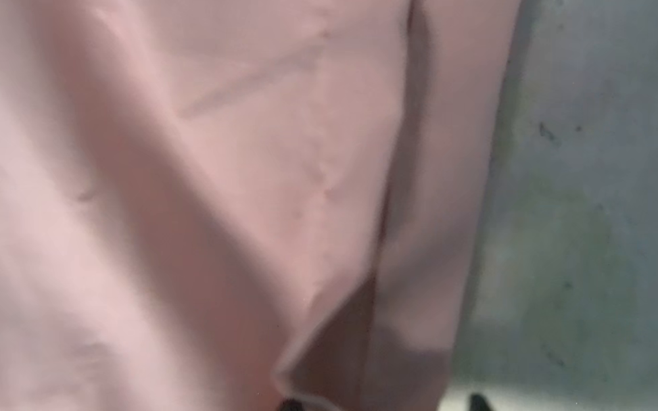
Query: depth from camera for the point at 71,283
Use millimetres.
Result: The point at 71,283 sits about 128 millimetres away.
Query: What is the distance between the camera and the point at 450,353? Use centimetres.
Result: Approximately 10.7 centimetres.
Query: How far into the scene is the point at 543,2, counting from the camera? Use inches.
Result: Depth: 3.3 inches.
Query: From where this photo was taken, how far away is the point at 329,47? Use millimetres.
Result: The camera is 91 millimetres from the point at 329,47.
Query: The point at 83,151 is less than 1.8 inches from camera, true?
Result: No
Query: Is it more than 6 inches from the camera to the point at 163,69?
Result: No
